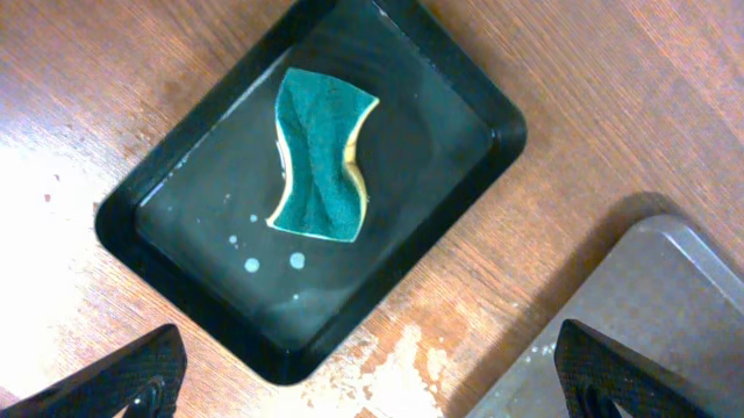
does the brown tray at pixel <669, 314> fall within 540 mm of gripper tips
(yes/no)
yes

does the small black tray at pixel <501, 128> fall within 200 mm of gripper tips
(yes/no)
no

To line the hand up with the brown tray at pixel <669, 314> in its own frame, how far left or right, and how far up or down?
right by 281 mm, then down by 173 mm

